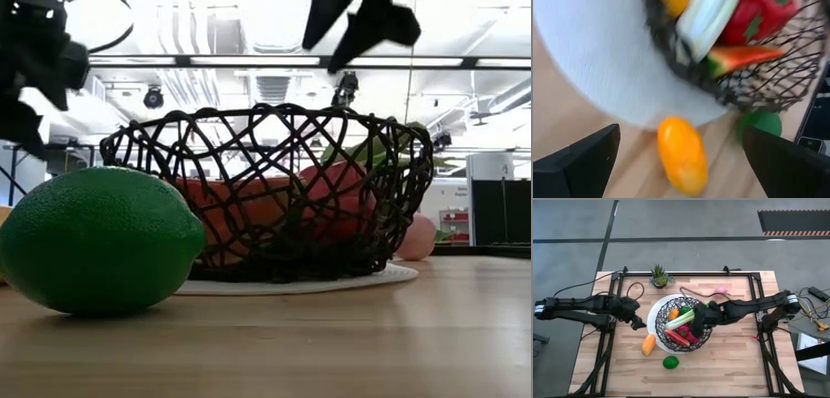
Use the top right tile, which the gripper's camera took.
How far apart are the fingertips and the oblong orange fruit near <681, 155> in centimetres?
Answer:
10 centimeters
